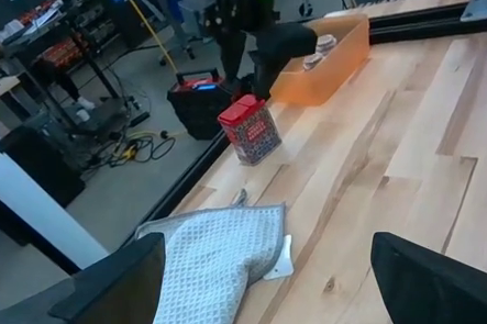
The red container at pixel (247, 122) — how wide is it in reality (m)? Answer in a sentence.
The red container at pixel (247, 122) has a width of 0.071 meters.
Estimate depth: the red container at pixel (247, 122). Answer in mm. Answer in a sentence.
From where the picture was taken, the red container at pixel (247, 122) is about 511 millimeters away.
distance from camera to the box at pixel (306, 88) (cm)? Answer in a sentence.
Along the camera's viewing axis, the box at pixel (306, 88) is 57.8 centimeters out.
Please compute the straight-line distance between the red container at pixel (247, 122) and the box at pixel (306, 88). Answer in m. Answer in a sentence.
The distance separating the red container at pixel (247, 122) and the box at pixel (306, 88) is roughly 0.136 meters.
